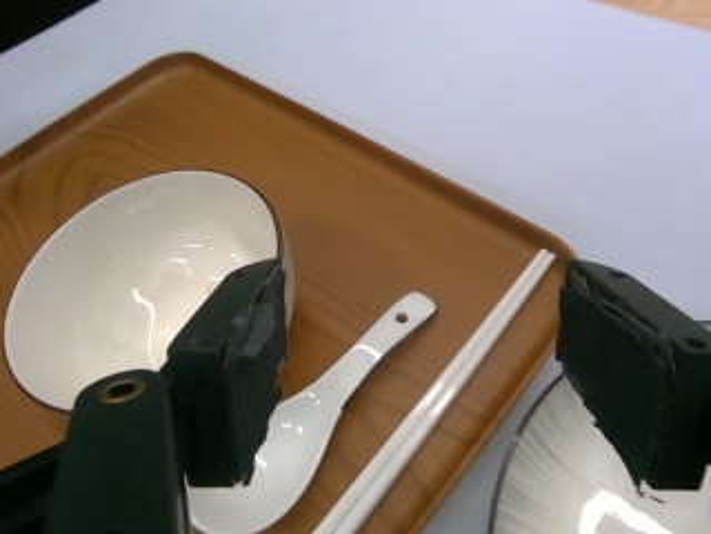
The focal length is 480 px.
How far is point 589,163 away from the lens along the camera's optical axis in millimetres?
275

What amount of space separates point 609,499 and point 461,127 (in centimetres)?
22.5

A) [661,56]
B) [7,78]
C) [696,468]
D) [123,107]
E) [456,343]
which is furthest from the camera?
[7,78]

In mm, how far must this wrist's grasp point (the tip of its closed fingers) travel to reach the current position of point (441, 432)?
115

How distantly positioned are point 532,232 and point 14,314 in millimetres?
235

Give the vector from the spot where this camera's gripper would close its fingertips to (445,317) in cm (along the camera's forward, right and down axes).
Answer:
(12.2, 2.9, 1.8)

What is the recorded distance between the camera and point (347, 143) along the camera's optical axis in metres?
0.313

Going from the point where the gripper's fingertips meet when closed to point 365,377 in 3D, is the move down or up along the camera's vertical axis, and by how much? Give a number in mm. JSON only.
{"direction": "down", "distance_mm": 42}

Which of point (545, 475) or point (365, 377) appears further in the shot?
point (365, 377)

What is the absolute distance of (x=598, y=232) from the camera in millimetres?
248

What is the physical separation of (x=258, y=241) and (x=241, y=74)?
0.204 metres

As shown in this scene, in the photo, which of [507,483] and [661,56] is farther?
[661,56]

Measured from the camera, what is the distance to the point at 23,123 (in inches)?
15.93

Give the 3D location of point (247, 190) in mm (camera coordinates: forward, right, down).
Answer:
(215, -47, -34)

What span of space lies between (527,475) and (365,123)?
24.1 centimetres

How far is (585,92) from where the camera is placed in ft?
1.016

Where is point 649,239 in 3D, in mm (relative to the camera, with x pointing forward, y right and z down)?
(241, 153, -14)

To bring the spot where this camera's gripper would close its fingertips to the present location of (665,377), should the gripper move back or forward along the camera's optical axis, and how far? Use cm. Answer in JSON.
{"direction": "back", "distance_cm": 4.4}

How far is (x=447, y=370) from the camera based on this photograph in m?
0.215

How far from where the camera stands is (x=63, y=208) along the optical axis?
13.03 inches

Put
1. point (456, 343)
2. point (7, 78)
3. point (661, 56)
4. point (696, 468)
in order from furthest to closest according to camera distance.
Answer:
1. point (7, 78)
2. point (661, 56)
3. point (456, 343)
4. point (696, 468)

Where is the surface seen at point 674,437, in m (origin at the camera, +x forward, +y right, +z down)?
(0.068, 0.047, 0.025)

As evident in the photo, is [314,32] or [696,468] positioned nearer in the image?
[696,468]

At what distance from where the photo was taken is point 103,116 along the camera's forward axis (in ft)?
1.262

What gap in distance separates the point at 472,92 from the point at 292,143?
5.05 inches

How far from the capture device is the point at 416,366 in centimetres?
22.3

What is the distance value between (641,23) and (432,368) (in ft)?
1.009
